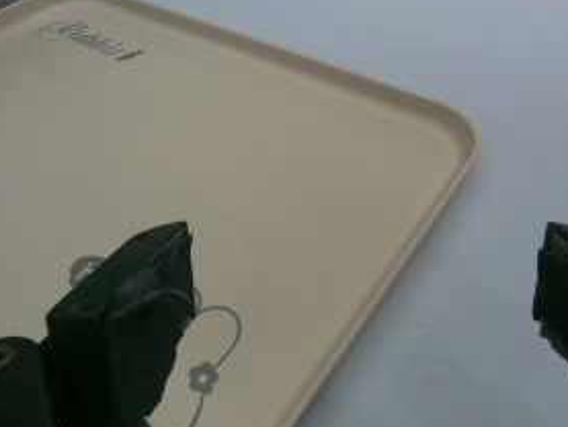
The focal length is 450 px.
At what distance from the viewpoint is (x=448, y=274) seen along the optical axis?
0.19m

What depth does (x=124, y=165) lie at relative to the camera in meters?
0.26

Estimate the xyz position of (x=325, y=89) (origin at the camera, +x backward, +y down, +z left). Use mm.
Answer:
(-281, -78, -26)

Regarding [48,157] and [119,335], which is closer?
[119,335]

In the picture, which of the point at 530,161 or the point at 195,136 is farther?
the point at 195,136

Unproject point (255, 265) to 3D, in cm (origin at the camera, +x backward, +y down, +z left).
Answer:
(-20.4, 2.4, 1.2)

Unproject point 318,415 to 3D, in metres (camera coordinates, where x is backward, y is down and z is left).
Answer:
(-0.161, 0.074, -0.013)

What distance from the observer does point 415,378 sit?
164mm

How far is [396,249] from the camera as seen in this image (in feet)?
0.66

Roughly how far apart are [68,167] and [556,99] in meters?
0.29

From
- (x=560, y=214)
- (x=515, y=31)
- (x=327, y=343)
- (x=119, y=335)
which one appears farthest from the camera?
(x=515, y=31)

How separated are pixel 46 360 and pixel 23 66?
0.33 m

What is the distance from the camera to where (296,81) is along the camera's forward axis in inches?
11.41

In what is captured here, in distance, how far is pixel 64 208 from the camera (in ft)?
0.79

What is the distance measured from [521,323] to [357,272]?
71 mm

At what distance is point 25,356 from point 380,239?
162 mm

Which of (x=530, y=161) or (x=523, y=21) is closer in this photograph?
(x=530, y=161)

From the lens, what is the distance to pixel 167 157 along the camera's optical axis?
0.849ft

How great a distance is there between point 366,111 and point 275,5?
0.529ft

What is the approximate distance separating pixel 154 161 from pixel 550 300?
21.8 centimetres

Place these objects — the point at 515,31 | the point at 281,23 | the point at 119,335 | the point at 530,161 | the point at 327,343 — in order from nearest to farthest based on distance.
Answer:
the point at 119,335, the point at 327,343, the point at 530,161, the point at 515,31, the point at 281,23

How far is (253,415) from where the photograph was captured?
162mm

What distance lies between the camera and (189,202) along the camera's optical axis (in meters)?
0.23
